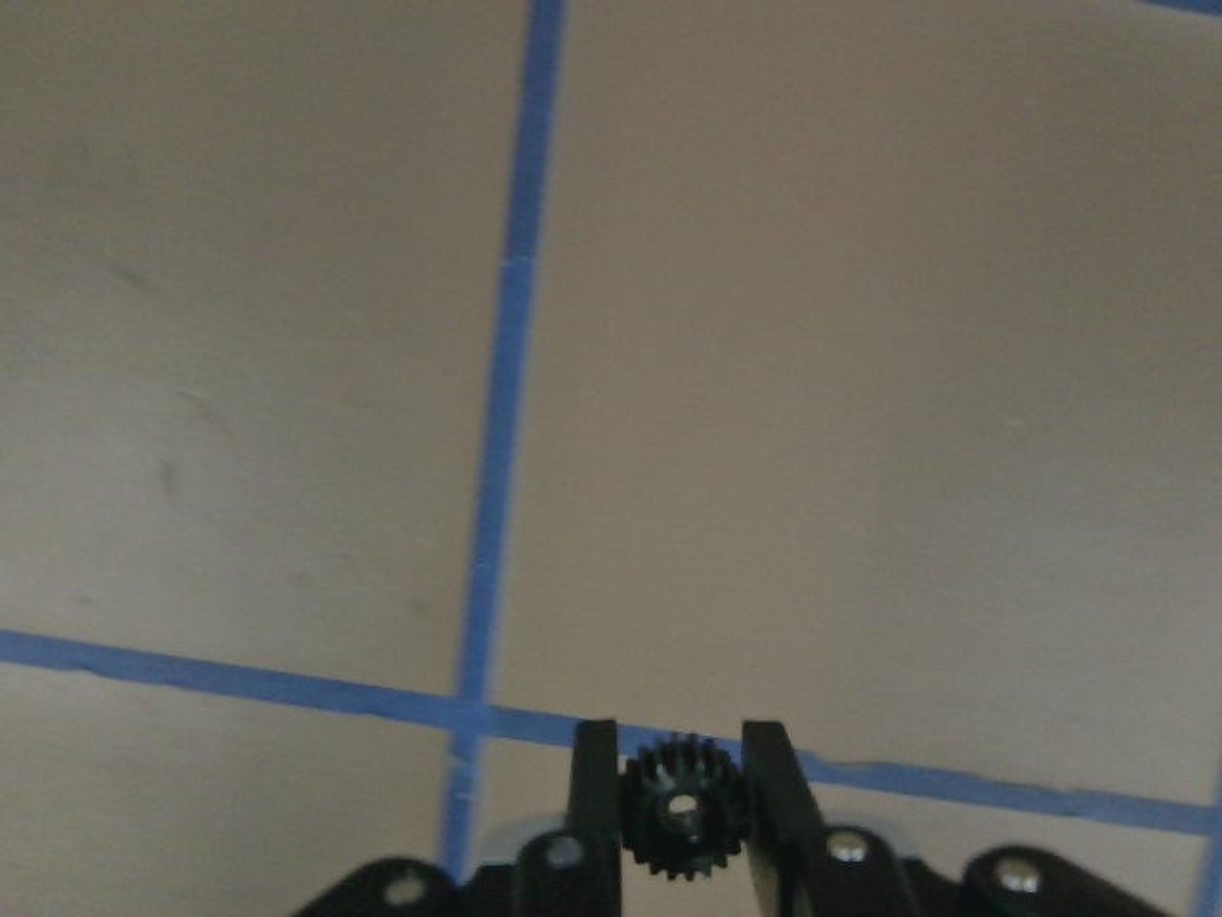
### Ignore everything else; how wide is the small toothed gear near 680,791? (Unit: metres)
I'd estimate 0.018 metres.

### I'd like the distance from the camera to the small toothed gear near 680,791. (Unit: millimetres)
133 millimetres or so.

